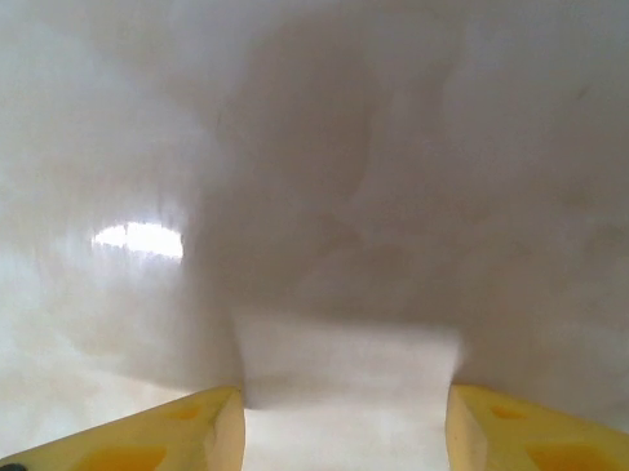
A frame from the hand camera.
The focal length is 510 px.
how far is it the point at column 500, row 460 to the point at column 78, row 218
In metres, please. 0.073
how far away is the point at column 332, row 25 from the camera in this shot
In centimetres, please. 6.5
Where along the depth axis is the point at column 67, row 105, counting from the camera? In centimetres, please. 7.6
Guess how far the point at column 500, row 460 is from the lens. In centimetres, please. 6.4
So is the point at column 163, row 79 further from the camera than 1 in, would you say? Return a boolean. true
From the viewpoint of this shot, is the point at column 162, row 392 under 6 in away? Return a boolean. true
